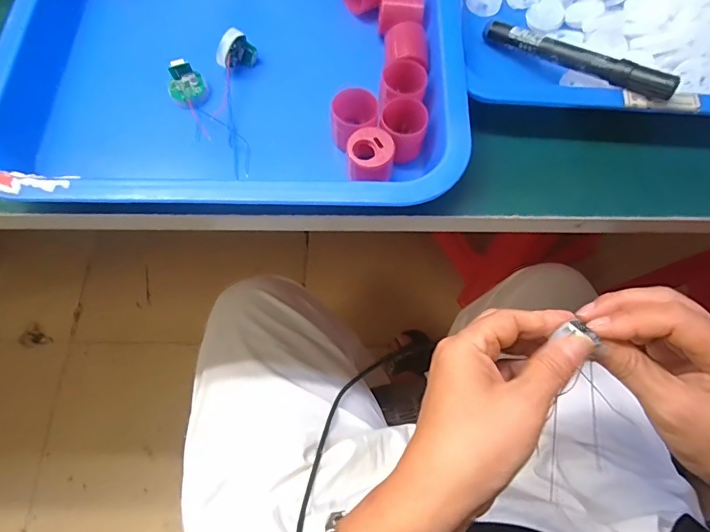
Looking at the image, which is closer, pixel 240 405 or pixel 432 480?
pixel 432 480

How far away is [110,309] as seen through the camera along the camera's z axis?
3.513 feet

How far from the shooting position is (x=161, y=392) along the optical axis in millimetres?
1032

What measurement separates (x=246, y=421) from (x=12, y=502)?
92.5 centimetres

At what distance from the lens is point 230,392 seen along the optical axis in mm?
484

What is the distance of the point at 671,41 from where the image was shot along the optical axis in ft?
1.007

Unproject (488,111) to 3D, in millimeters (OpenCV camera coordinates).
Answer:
(90, -104, 308)

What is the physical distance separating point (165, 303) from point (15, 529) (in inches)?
22.75

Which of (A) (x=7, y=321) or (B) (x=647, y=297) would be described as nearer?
(B) (x=647, y=297)

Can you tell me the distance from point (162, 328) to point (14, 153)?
0.841m

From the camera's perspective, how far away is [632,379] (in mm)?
269

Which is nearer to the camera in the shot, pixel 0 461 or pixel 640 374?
pixel 640 374

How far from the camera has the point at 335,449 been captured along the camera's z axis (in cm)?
44.4

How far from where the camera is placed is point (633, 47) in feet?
1.014

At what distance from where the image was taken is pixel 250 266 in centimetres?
112.1

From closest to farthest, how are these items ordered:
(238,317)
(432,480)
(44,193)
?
(432,480) → (44,193) → (238,317)

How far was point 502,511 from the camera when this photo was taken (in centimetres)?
37.7

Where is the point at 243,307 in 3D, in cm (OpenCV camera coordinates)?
(-13.2, 4.9, 53.8)

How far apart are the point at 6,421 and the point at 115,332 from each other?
31.1cm

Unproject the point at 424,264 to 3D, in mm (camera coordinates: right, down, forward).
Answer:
(158, -3, 1034)

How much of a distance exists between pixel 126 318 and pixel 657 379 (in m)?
1.066

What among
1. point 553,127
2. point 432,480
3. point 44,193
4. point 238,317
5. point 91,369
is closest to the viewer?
point 432,480

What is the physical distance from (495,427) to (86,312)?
3.601 feet
